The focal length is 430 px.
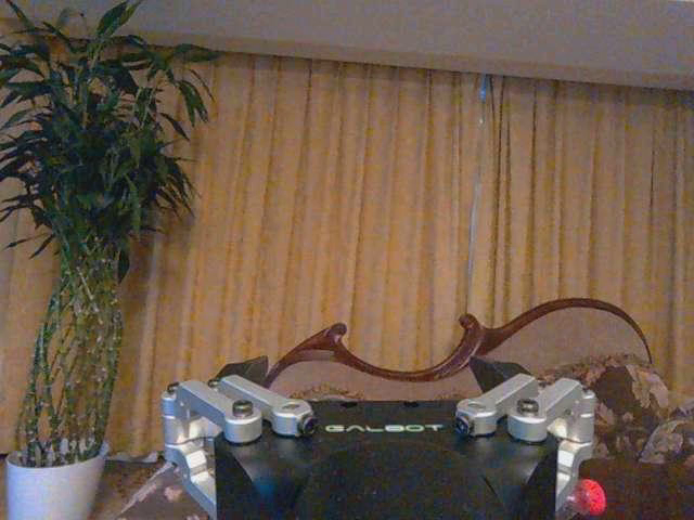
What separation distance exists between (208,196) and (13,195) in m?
0.962

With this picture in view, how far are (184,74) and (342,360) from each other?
1.823m

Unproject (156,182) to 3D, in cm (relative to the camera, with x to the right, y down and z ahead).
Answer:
(-81.4, -35.2, 180.4)

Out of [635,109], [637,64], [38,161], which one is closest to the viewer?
[38,161]

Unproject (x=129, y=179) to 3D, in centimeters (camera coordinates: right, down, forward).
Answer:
(-84.3, -33.2, 163.5)

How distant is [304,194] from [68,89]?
1142 millimetres

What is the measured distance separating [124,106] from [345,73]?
1.172 metres

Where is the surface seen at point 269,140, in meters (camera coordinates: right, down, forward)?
(-0.440, -0.697, 2.374)

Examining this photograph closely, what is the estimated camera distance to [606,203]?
2417 mm

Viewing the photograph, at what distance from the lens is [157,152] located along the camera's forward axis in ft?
5.601

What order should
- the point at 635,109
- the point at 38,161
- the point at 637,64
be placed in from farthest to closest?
the point at 635,109, the point at 637,64, the point at 38,161

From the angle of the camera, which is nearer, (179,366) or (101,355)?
(101,355)

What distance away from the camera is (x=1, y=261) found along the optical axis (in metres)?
2.236

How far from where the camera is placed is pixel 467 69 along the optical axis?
7.743 ft

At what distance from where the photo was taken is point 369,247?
7.705 feet

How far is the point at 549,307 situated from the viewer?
5.999 ft

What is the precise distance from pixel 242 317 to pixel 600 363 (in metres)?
1.690

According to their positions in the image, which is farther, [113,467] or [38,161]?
[113,467]

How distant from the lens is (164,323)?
2289 millimetres

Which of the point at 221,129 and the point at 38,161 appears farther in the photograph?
the point at 221,129

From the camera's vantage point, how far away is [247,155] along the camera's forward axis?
7.762 feet

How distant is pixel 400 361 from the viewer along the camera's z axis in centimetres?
233.2

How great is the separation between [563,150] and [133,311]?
255.4cm
